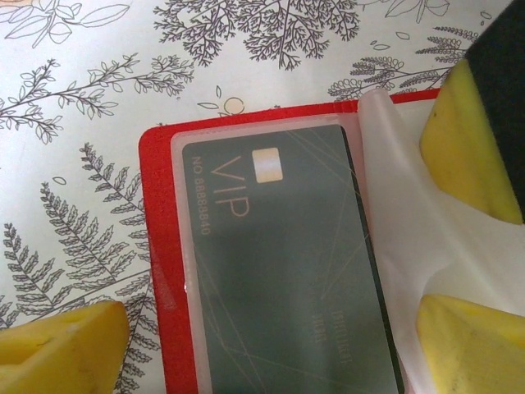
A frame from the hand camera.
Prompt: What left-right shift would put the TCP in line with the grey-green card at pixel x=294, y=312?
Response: Approximately 7 mm right.

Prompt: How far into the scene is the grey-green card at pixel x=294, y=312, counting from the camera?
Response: About 95 mm from the camera.

